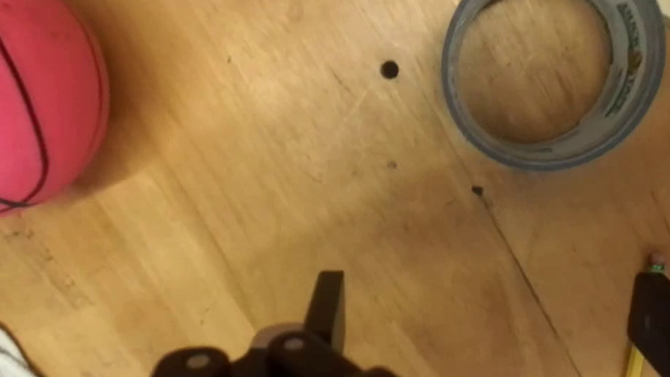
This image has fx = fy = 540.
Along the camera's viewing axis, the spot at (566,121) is 263 mm out.
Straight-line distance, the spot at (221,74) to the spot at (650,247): 242 mm.
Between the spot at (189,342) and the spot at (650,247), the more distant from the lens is the spot at (189,342).
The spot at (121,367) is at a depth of 337 mm.
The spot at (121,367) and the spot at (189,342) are 48 mm apart.
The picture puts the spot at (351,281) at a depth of 300 mm.
